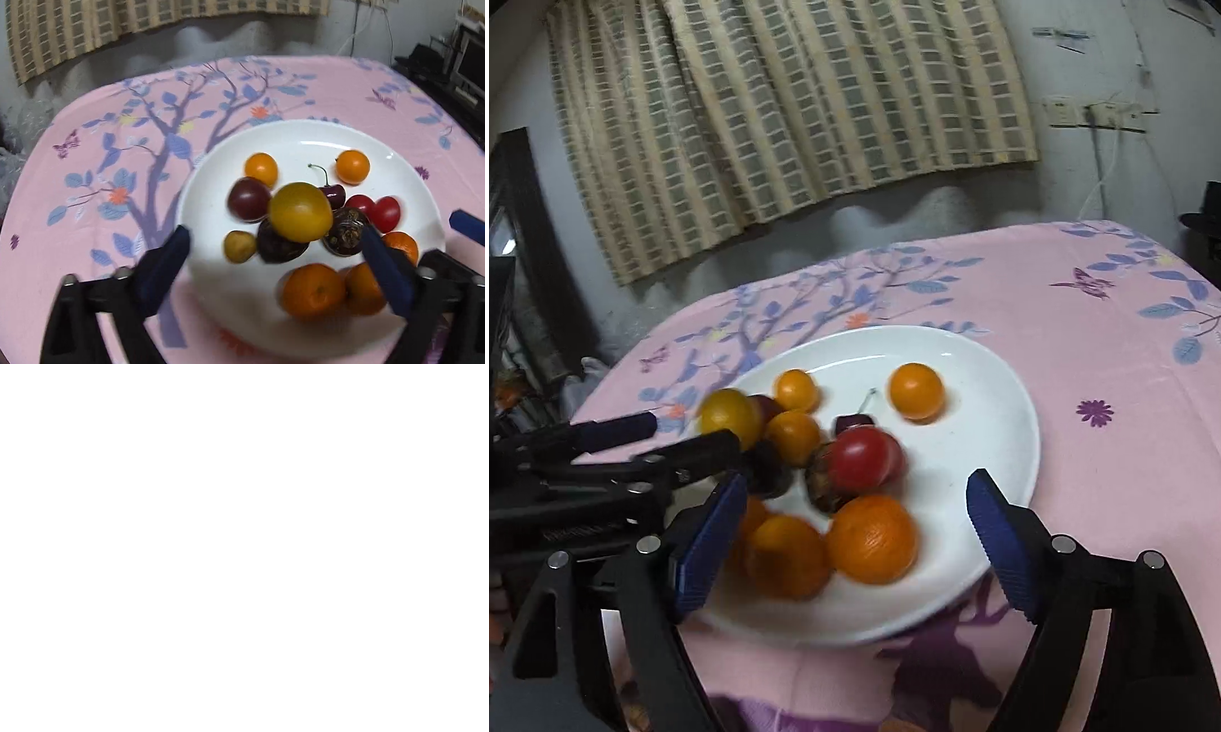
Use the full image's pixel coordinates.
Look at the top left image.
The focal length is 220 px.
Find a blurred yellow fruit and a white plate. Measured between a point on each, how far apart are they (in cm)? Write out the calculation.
Blurred yellow fruit: at (300, 212), depth ≈ 12.3 cm
White plate: at (314, 137), depth ≈ 27.1 cm
Gap in the image plane ≈ 7.3 cm
Depth gap = 27.1 − 12.3 = 14.8 cm
Total distance = √(gap in the image plane² + depth gap²) = √(7.3² + 14.8²) = 16.5 cm
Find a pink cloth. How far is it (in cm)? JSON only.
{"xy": [100, 219], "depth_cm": 18.5}
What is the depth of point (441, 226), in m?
0.167
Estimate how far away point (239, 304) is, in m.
0.141
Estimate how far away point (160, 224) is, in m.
0.192
